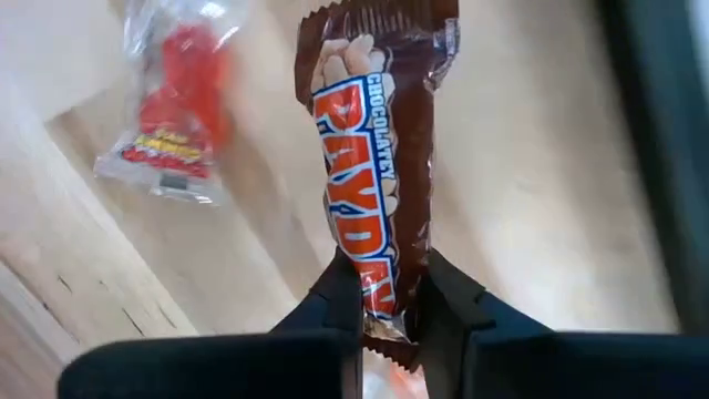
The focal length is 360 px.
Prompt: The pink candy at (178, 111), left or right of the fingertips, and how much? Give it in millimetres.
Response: 76 millimetres to the left

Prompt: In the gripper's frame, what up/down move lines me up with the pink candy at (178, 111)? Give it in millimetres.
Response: 41 millimetres up

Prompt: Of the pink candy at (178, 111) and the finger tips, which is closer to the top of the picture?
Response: the pink candy at (178, 111)

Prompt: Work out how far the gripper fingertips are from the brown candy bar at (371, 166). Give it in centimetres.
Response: 4.8 centimetres

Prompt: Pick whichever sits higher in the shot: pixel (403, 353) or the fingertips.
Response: the fingertips

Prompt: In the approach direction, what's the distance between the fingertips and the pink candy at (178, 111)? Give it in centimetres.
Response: 3.5 centimetres

